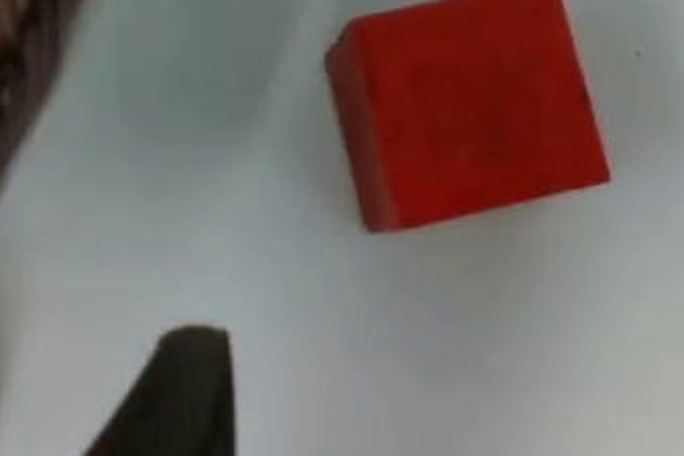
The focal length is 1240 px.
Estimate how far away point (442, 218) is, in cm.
27.1
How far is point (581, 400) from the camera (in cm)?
31.1
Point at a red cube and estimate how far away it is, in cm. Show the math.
Location: (473, 100)
Opposite edges: (438, 1), (488, 209)
Apparent size = sqrt((488 - 438)^2 + (209 - 1)^2) = 214 px
True size ≈ 4.7 cm
Distance from the camera = focal length * true size / apparent size = 1240 * 4.7 / 214 = 27.2 cm
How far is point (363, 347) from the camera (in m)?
0.309
